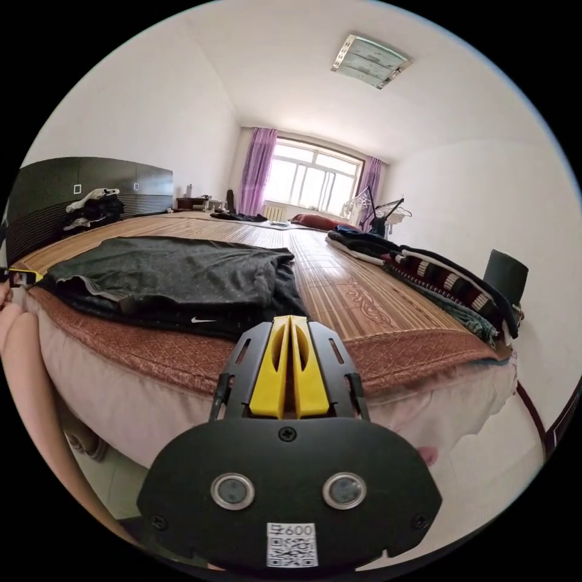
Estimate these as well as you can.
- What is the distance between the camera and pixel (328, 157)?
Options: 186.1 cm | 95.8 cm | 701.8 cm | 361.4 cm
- 361.4 cm
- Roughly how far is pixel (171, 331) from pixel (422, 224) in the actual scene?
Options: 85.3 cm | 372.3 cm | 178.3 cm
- 372.3 cm
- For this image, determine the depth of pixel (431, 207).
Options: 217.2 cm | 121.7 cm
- 217.2 cm
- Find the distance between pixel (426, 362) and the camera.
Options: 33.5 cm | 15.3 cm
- 15.3 cm
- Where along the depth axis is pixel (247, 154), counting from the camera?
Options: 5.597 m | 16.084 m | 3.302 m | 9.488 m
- 3.302 m
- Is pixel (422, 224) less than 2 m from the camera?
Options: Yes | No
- No
